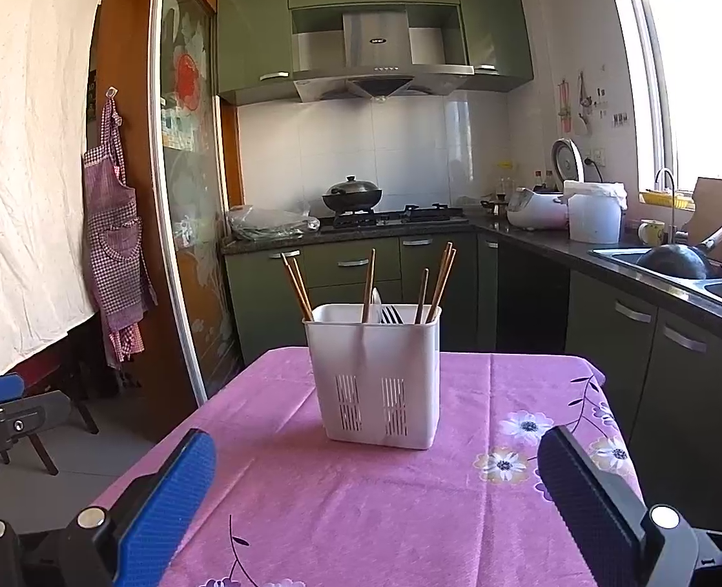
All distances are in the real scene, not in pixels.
[INFO] Distance (point (522, 542), point (360, 294)): 1741 millimetres.
[INFO] point (305, 3) observed depth: 1725 millimetres.
[INFO] point (135, 22) distance to camera: 1099 millimetres.
